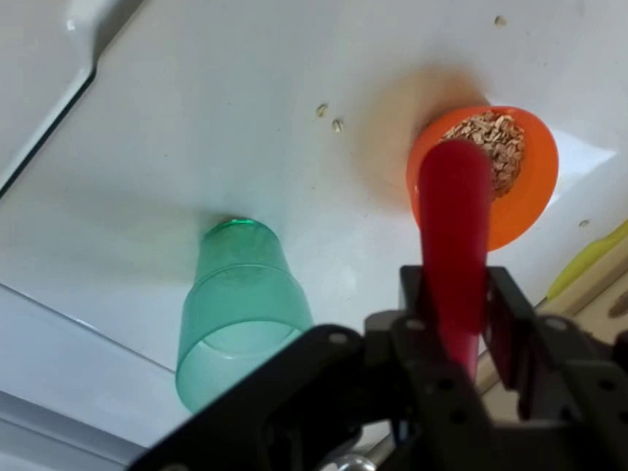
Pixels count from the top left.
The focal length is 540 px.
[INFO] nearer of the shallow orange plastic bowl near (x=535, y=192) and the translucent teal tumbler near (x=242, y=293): The translucent teal tumbler
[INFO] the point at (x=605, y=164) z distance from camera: 465 millimeters
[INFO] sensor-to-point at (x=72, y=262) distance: 417 millimeters
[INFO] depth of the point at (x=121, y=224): 408 millimeters
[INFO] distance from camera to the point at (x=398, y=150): 416 millimeters
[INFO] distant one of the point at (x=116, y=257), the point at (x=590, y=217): The point at (x=590, y=217)
